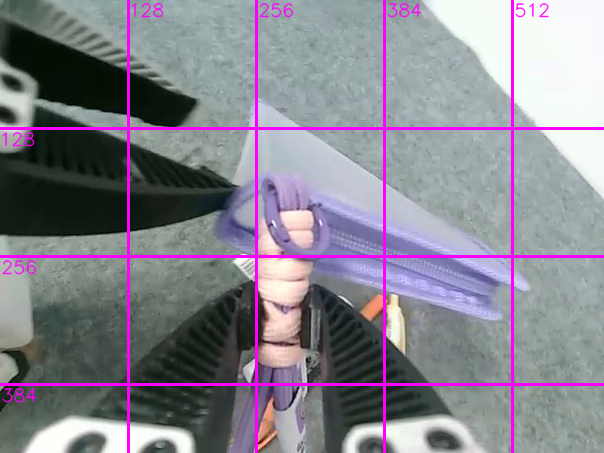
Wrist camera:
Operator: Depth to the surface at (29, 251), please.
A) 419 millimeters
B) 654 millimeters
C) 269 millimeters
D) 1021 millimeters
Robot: C
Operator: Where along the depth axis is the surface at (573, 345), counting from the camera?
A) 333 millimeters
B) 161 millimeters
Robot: A
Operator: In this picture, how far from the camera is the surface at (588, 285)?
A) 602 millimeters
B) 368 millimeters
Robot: B
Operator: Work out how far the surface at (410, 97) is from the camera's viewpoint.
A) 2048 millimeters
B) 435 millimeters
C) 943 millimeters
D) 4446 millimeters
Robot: B
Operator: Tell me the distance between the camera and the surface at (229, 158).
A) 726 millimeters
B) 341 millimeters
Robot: B
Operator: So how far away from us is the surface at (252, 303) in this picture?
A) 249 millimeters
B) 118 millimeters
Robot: B
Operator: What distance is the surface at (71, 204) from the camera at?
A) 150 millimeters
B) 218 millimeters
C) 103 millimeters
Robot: C
